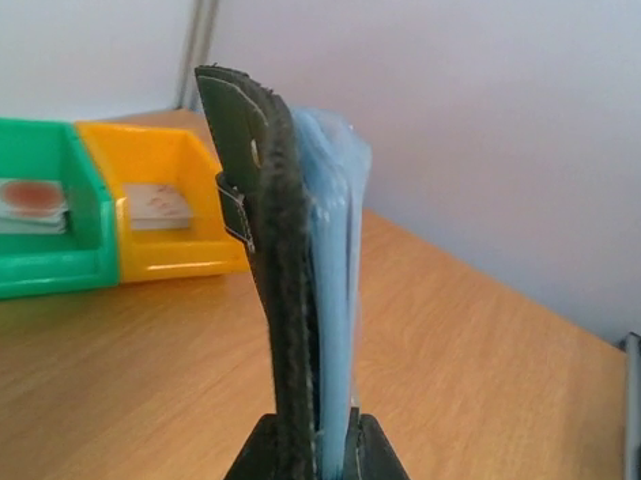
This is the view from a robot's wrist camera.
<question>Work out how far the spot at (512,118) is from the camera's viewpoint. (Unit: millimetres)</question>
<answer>about 639 mm</answer>
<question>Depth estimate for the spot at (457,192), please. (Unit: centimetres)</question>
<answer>about 69.5 cm</answer>
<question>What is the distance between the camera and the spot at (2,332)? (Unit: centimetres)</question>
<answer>about 36.9 cm</answer>
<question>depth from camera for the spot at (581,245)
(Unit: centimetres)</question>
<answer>about 64.6 cm</answer>
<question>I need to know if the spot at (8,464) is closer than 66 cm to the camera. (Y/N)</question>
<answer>Y</answer>
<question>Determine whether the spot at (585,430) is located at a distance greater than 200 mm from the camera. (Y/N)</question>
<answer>Y</answer>
